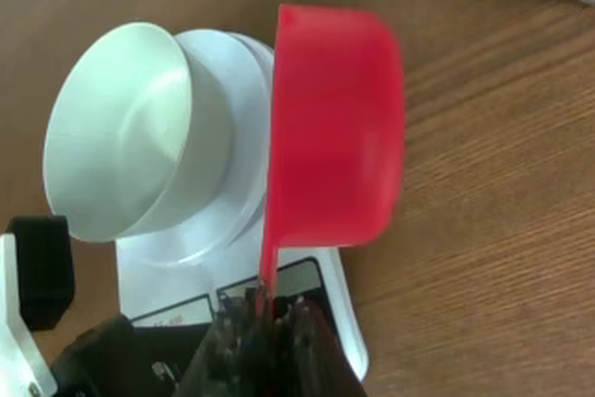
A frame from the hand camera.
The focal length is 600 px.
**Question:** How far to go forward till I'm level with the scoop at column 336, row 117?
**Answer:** About 1.8 centimetres.

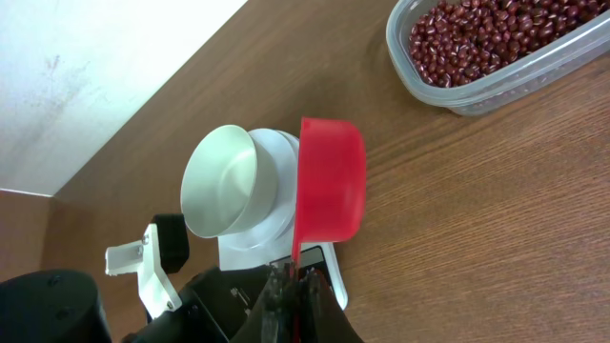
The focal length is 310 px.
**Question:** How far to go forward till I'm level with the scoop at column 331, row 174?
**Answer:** About 1.7 centimetres.

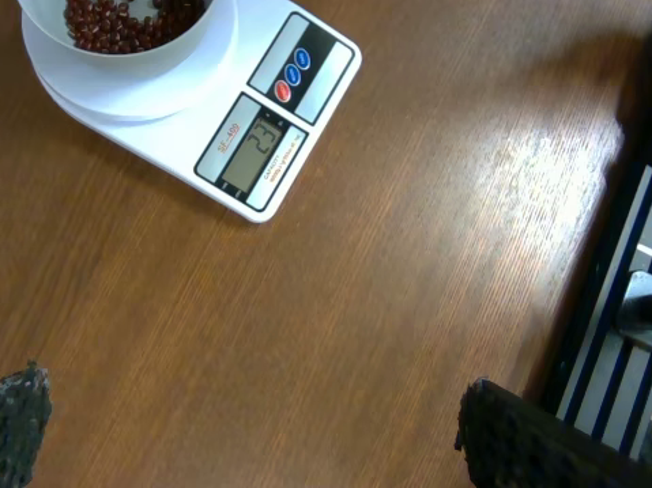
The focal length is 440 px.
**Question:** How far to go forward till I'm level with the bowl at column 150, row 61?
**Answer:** About 20.3 centimetres.

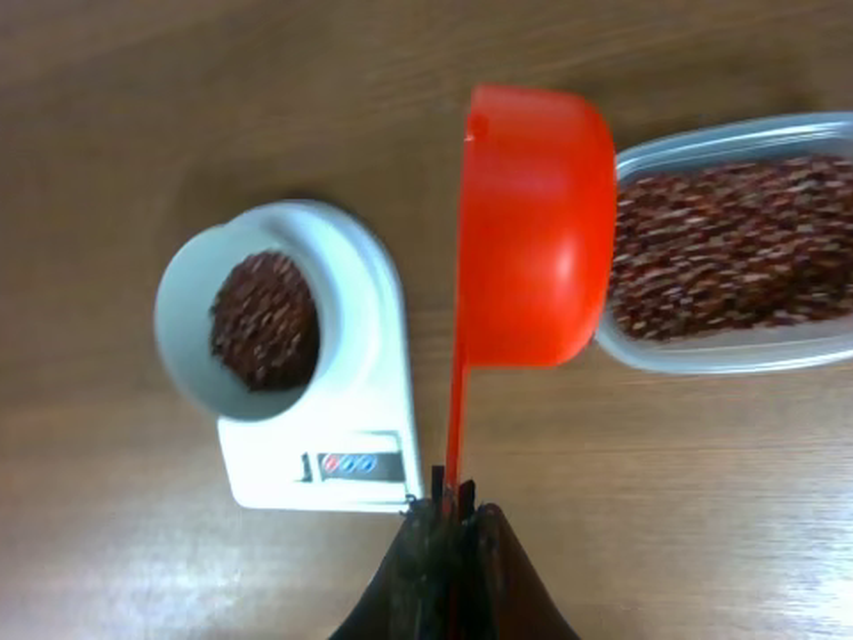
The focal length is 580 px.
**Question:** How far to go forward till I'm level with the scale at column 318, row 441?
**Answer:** About 26.9 centimetres.

